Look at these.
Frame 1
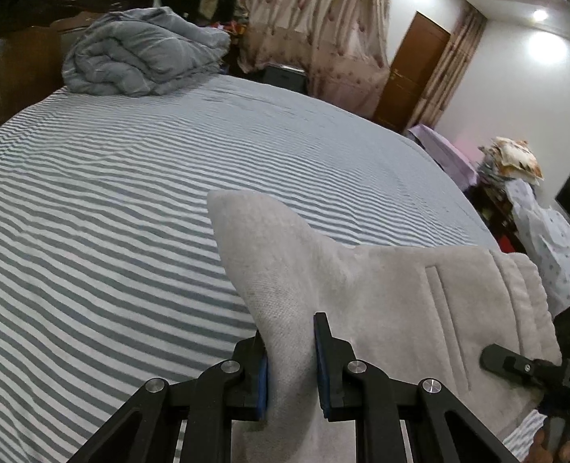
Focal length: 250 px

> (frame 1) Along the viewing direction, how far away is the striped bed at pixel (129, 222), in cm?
28.1 cm
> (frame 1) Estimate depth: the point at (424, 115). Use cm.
290.2 cm
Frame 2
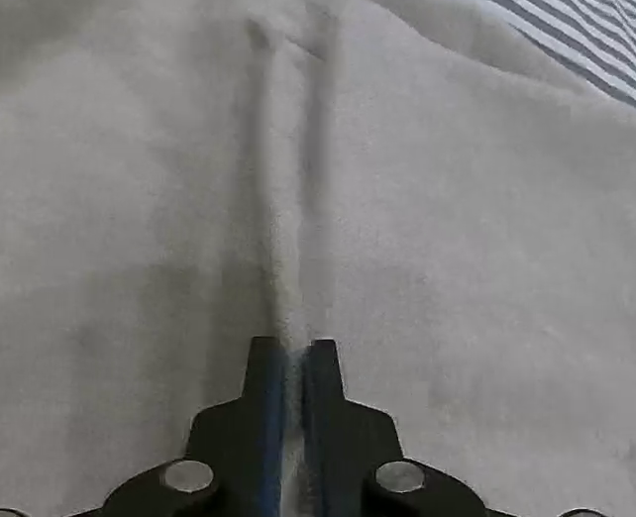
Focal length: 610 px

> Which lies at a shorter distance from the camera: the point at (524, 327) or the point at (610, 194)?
the point at (524, 327)
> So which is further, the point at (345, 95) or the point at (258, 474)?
the point at (345, 95)
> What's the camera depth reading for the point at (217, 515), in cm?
7.6 cm
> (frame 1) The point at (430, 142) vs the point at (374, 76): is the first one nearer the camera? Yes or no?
yes
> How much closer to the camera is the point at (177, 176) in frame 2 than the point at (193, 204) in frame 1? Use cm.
18.3 cm
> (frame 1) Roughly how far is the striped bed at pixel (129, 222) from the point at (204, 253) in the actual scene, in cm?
11.7 cm
